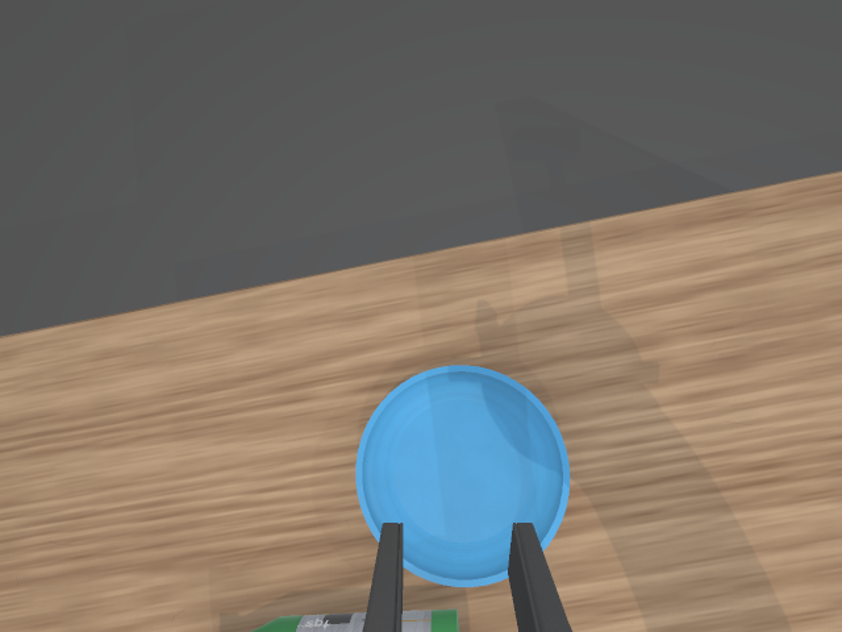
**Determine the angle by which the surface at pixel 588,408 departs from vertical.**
90°.

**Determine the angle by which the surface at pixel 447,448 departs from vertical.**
90°.

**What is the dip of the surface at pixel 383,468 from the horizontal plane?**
21°.

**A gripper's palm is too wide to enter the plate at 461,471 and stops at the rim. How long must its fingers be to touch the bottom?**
0.5 in.

